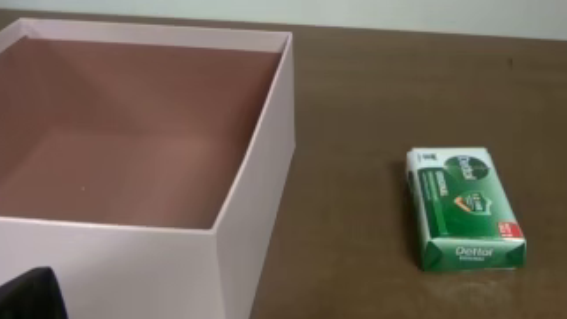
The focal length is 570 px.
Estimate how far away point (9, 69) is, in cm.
38.0
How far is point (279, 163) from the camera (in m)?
0.358
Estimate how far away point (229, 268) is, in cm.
24.0
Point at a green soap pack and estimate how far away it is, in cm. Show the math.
Pixel: (471, 231)
Edge pixels: (416, 210), (509, 205)
Apparent size = sqrt((509 - 416)**2 + (210 - 205)**2) = 93 px
Actual size ~ 5.5 cm
Distance from the camera = focal length * actual size / apparent size = 570 * 5.5 / 93 = 33.7 cm
